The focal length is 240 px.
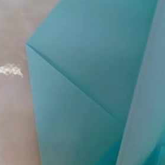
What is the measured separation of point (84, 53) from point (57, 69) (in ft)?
0.039

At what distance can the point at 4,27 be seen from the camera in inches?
3.63

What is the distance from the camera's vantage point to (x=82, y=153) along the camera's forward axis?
0.093 meters

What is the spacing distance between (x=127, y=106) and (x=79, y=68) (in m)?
0.024

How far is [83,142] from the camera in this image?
93mm

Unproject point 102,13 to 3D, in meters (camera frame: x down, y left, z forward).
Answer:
(-0.025, -0.008, 0.088)

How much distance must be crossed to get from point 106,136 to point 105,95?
0.67 inches

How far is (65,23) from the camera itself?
9.1 cm

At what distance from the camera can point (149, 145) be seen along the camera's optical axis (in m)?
0.085

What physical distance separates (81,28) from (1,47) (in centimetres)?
3.0

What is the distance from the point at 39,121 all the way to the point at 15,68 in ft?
0.072

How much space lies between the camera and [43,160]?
0.312 feet

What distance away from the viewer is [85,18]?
89 millimetres

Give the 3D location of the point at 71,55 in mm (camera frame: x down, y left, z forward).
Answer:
(-10, 4, 90)

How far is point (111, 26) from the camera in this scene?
8.9cm

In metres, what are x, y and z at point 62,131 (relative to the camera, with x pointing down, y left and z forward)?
(0.019, 0.008, 0.092)

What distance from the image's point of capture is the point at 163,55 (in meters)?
0.080
